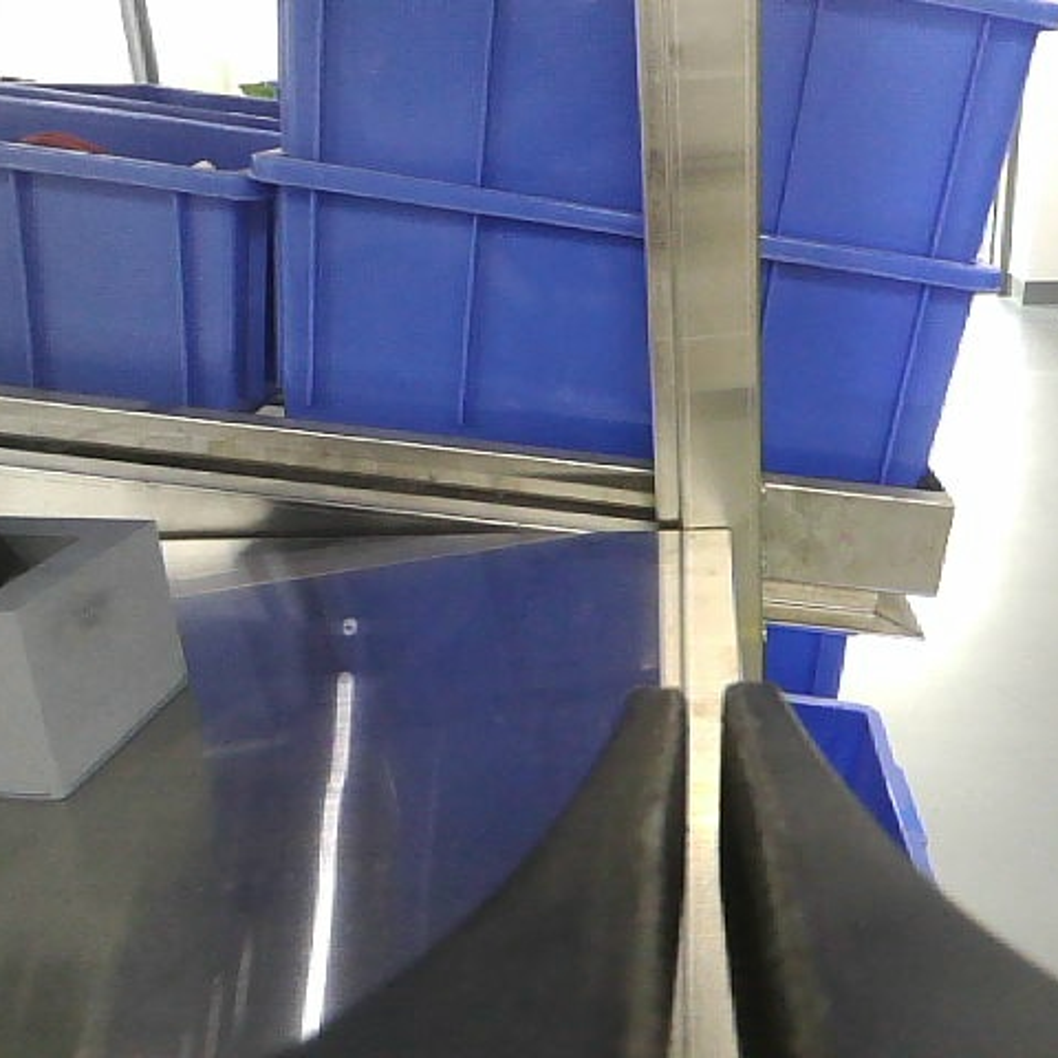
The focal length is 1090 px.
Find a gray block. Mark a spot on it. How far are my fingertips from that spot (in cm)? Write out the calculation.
Where the fingertips would meet: pixel (694, 762), depth ≈ 12.0 cm
Gray block: pixel (87, 651), depth ≈ 43.4 cm
Ahead = object depth - fingertip depth = 43.4 - 12.0 = 31.4 cm
Right of the fingertips ≈ -23.9 cm
Down from the fingertips ≈ 3.4 cm
Total distance = √(ahead² + right² + down²) = √(31.4² + (-23.9)² + 3.4²) = 39.6 cm
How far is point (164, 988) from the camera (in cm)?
32.8
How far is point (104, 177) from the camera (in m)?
0.683
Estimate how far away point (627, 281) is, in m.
0.710
